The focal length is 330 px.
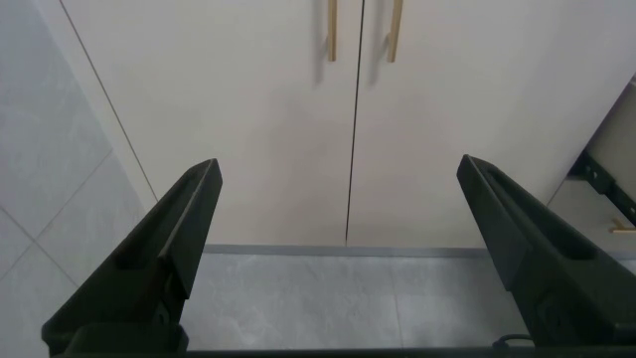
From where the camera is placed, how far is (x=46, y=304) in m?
0.479

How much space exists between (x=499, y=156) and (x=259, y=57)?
444 mm

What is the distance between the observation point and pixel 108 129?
0.568m

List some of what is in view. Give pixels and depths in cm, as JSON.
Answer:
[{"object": "double cabinet doors", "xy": [353, 118], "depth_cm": 53.3}]

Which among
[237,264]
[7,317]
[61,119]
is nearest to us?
[7,317]

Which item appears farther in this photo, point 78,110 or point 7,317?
point 78,110

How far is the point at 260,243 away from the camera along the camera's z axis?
2.571 ft

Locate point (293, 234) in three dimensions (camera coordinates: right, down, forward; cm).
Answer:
(-5.7, 12.1, 75.7)

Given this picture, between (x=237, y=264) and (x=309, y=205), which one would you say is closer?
(x=309, y=205)

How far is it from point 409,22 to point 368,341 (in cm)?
64.4

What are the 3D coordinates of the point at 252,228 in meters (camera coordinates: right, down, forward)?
(-0.150, 0.106, 0.744)

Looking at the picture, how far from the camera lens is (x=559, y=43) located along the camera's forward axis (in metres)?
0.440

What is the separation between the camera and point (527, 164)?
1.927 ft

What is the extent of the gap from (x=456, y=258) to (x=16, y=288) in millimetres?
899

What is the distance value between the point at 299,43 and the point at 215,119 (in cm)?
19.5

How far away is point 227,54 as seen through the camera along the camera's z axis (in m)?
0.466

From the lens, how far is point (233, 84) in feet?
1.632

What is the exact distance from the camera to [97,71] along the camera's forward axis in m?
0.492
